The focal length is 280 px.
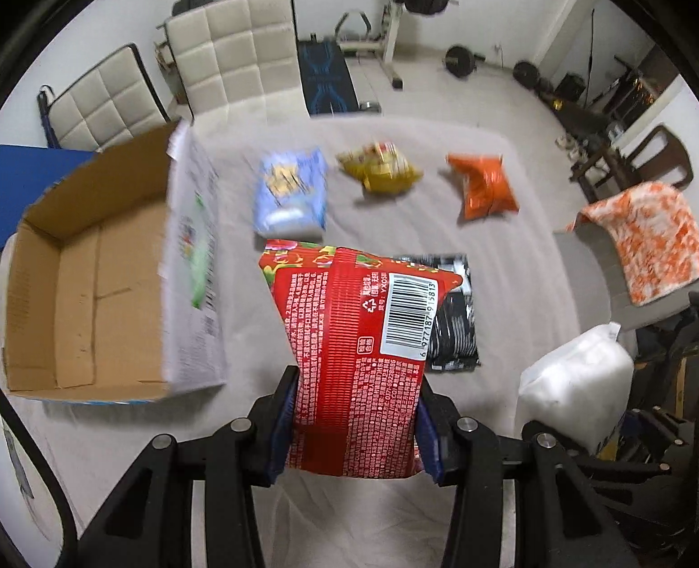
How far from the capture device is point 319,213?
0.277m

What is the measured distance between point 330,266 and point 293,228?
198 mm

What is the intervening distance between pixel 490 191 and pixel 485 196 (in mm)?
10

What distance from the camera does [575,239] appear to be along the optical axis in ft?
2.255

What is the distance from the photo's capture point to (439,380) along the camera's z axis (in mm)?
260

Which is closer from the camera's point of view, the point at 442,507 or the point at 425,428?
the point at 425,428

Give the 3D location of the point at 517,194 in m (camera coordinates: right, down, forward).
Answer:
(0.246, -0.134, 0.336)

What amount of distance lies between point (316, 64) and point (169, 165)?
141.6 cm

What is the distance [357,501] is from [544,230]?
0.422 meters

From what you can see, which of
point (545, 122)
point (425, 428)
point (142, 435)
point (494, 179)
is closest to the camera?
point (425, 428)

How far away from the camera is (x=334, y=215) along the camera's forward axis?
0.302 meters

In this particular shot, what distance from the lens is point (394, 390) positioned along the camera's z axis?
0.296 feet

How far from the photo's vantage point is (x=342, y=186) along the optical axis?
312 mm

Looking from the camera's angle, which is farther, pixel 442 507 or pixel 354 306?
pixel 442 507

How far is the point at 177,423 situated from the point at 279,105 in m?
0.927

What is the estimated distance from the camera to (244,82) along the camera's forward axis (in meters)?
0.710

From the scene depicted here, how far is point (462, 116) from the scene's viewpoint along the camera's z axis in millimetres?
1414

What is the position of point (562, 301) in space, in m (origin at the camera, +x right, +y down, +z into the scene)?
(0.291, 0.020, 0.293)

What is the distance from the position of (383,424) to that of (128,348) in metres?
0.315

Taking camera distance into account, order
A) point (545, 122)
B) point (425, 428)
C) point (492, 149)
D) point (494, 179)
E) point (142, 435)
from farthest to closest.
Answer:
point (545, 122) > point (492, 149) > point (494, 179) > point (142, 435) > point (425, 428)

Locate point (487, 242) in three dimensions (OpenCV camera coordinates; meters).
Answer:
(0.169, -0.053, 0.307)

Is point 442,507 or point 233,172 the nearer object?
point 442,507

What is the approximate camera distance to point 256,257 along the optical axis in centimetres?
28.4
